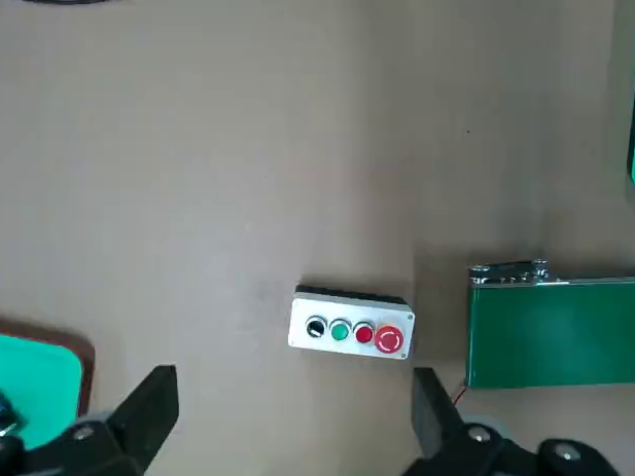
Question: Can you tell me whether the spot at [480, 330] or the spot at [488, 415] is closer to the camera?
Answer: The spot at [480, 330]

Question: the depth at the control box located at [350, 325]? Round it. Don't use digits.
Answer: Fifty-five centimetres

Question: How far apart, point to point, are the control box located at [350, 325] and the spot at [414, 407]? Round it. Don't use digits.
Answer: Forty-two centimetres

Question: From the camera's point of view, is the spot at [196, 340] or the spot at [414, 407] farther away?
Answer: The spot at [196, 340]

Question: At what distance from the camera does the spot at [358, 376] appear? Round it. Don't use digits.
Answer: Sixty-three centimetres

Question: Between the spot at [180, 189] and the spot at [480, 330], what's the distance? Round it. Don't use digits.
Answer: Forty-eight centimetres

Question: How much distance separates the camera from the spot at [180, 189]? Round it. Don't use digits.
Answer: Fifty-nine centimetres

Question: Guess how far the spot at [40, 376] is from the lens. Round it. Don't use digits.
Answer: Sixty-one centimetres

